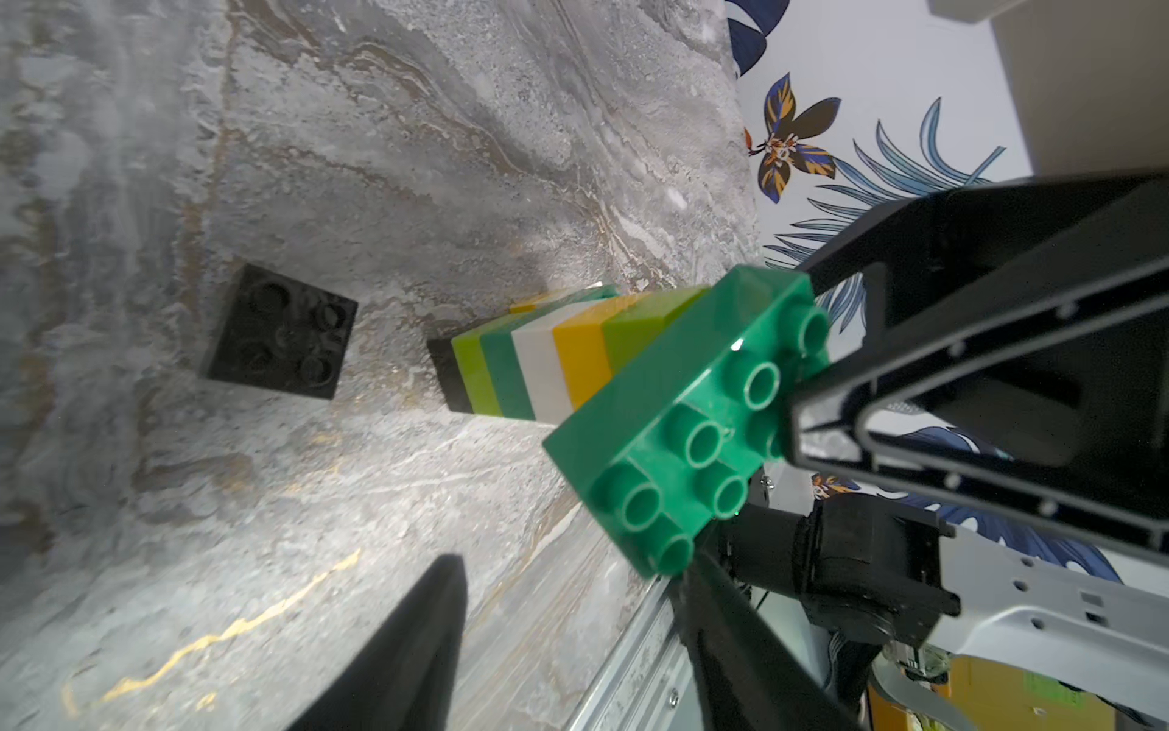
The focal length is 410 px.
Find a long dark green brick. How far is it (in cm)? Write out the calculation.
Position in the image: (689, 417)
Opposite edges: (597, 521), (820, 308)
Size in pixels = √((820 - 597)² + (521 - 308)²) = 308 px
Actual size ≈ 6.3 cm
Depth = focal length · actual size / size in pixels = 410 · 6.3 / 308 = 8.4 cm
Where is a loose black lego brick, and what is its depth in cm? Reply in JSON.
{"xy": [277, 332], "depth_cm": 11.9}
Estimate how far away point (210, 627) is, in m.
0.121
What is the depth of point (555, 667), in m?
0.224
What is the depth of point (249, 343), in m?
0.114
